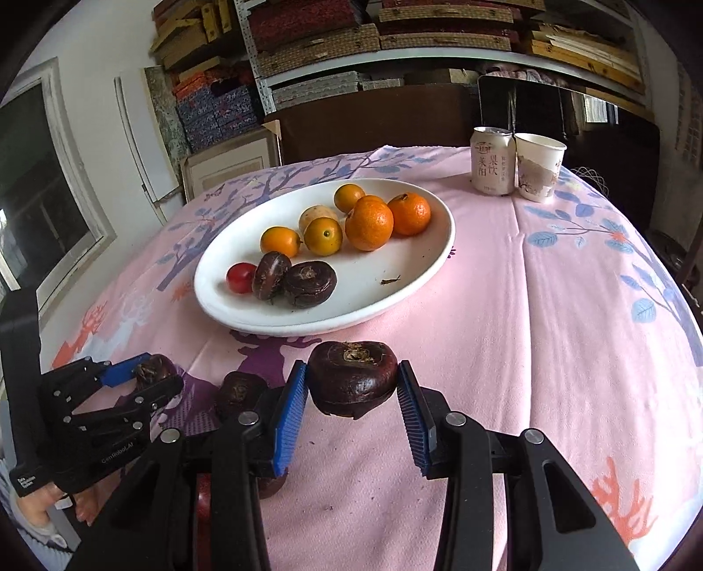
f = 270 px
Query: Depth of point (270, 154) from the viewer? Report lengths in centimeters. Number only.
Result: 105.3
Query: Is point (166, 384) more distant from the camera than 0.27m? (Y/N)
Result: N.
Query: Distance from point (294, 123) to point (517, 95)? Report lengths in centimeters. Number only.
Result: 93.5
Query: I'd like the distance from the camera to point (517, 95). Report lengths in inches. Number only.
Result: 25.2
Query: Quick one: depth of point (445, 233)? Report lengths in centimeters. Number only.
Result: 21.9
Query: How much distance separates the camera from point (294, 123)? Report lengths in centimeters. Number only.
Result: 99.8
